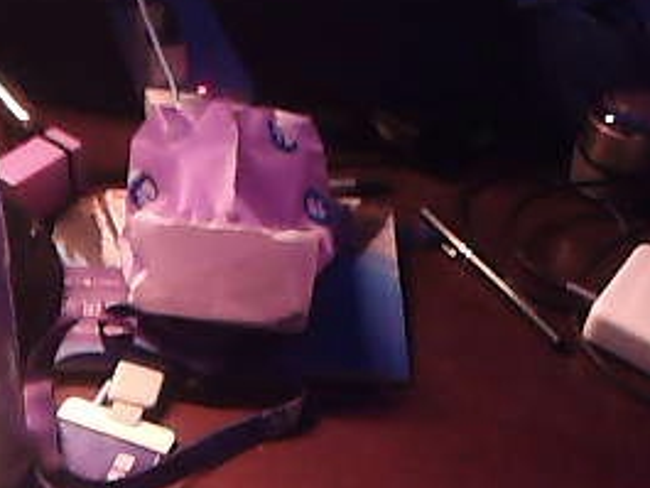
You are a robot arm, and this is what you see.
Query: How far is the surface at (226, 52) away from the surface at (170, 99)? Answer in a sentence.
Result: It comes to 6.4 centimeters.
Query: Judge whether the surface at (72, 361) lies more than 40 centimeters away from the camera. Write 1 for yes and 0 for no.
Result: 1
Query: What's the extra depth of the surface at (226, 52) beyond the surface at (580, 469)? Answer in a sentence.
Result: The gap is 20.8 centimeters.
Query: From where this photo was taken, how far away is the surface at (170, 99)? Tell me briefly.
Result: Around 74.4 centimeters.
